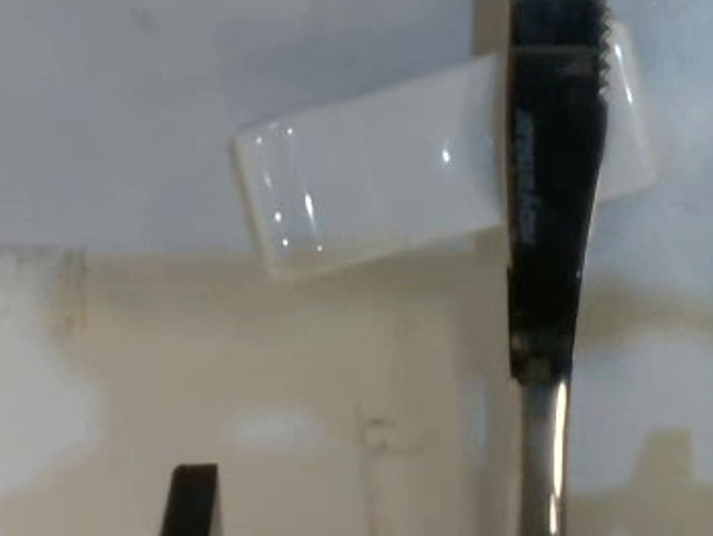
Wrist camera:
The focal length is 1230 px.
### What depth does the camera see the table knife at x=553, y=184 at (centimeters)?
22.6

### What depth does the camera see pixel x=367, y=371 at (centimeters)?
24.8

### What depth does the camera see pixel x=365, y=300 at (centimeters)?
24.7

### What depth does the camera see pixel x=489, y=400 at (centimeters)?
24.5

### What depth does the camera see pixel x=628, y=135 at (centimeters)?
22.4

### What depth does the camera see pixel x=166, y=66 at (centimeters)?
25.0

